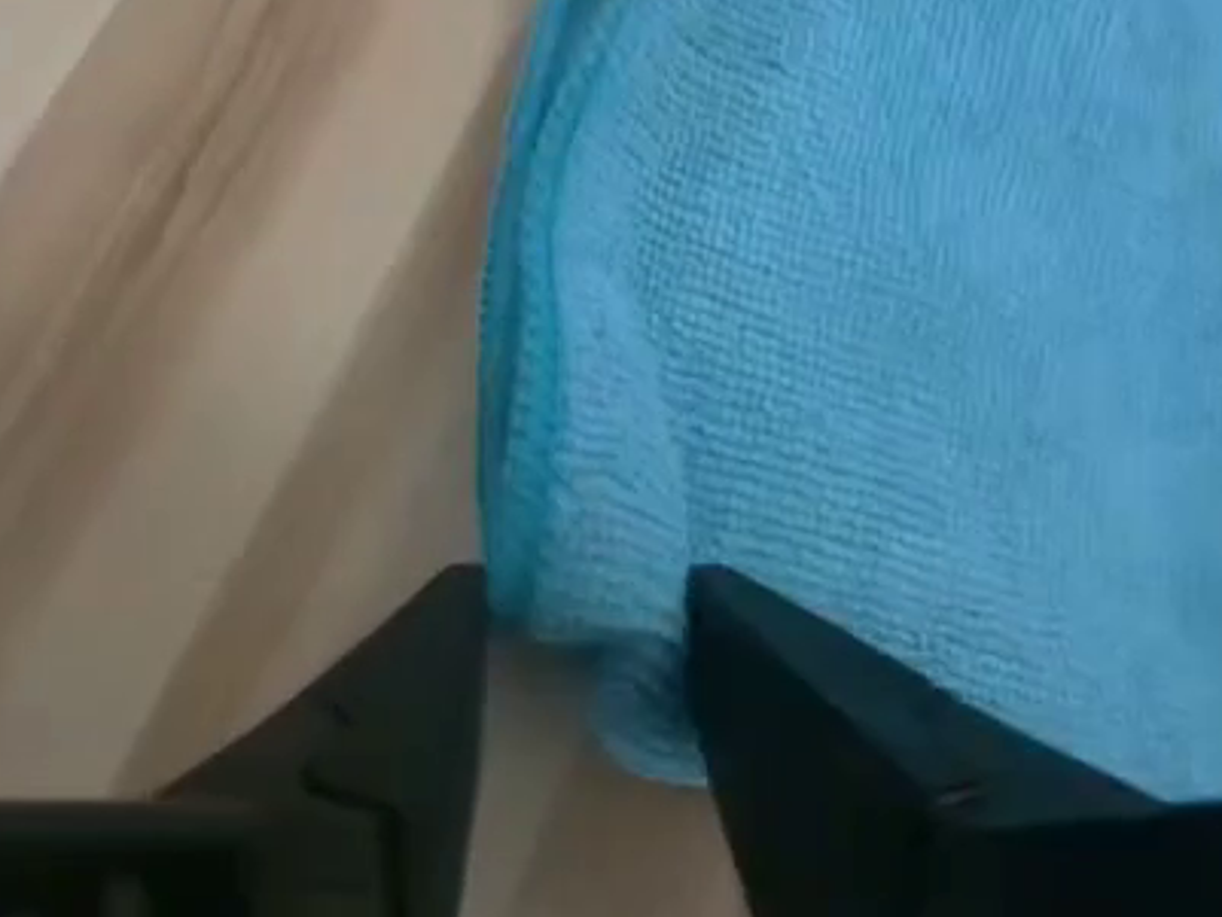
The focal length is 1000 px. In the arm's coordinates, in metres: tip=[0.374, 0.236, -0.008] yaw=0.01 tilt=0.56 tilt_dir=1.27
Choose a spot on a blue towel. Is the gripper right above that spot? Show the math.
Blue towel: pixel (970, 290)
Spot straight below the gripper: (582, 595)
Error right in the image ≈ 0.053 m
Error up in the image ≈ 0.038 m
Image right, in the arm's axes = (cos(yaw), sin(yaw)) = (cos(0.01), sin(0.01)) = (1.000, 0.010)
Image up, in the arm's axes = (-sin(yaw), cos(yaw)) = (-0.010, 1.000)
Move = error right × image right + error up × image up = 0.053 × (1.000, 0.010) + 0.038 × (-0.010, 1.000) = (0.053, 0.039) m
New position = tip + move = (0.374, 0.236) + (0.053, 0.039) = (0.427, 0.275) m
Length of the move = √(0.053² + 0.039²) = 0.066 m
Lined up (within 0.02 m)? 0.066 ≥ 0.02, so no
